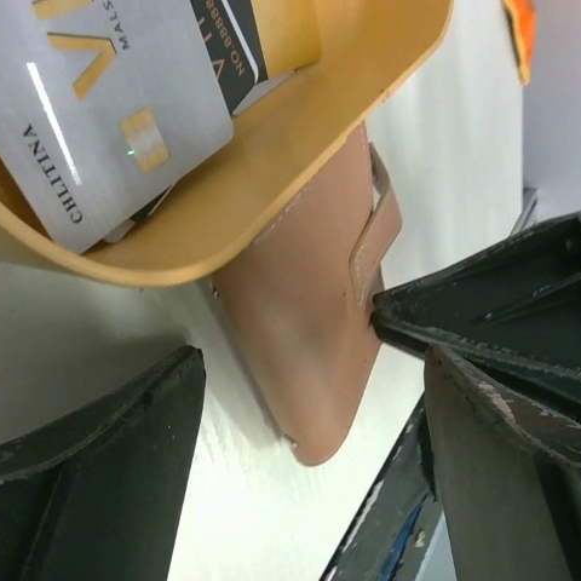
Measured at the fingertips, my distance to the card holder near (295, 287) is 2 cm.
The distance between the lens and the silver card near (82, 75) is 9 cm.
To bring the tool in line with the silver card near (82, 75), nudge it left.
